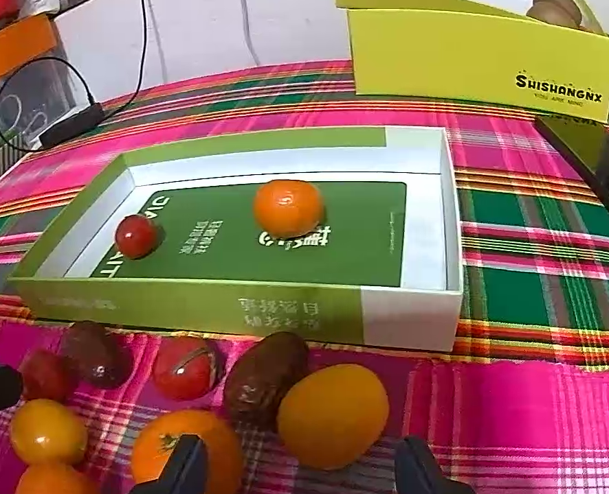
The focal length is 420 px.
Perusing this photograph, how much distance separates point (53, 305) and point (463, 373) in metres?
0.220

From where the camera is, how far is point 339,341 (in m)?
0.178

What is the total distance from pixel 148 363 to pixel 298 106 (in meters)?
0.318

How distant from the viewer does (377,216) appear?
0.809 feet

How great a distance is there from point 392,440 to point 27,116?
771 mm

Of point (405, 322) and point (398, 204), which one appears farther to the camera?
point (398, 204)

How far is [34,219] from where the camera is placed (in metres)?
0.346

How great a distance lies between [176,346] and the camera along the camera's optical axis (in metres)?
0.166

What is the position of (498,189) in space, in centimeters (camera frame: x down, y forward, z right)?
(-4.4, 26.1, 12.8)

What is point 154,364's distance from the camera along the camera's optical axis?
166 mm

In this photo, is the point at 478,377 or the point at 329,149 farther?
the point at 329,149

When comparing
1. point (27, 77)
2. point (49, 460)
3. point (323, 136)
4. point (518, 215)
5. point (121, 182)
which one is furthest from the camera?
point (27, 77)

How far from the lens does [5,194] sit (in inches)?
16.85

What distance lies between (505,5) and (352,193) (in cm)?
35.9

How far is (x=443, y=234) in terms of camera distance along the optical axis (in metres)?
0.226

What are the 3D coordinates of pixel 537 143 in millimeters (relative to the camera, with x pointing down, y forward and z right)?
(-97, 313, 193)

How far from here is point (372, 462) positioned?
137 mm

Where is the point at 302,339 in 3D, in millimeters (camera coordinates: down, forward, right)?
(37, 169, -1)

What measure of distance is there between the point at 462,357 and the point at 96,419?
16.8 centimetres

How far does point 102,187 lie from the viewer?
0.968 ft

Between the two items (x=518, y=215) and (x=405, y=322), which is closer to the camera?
(x=405, y=322)

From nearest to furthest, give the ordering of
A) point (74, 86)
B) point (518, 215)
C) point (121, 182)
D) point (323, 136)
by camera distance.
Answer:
point (518, 215), point (323, 136), point (121, 182), point (74, 86)

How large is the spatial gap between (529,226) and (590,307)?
0.220 ft
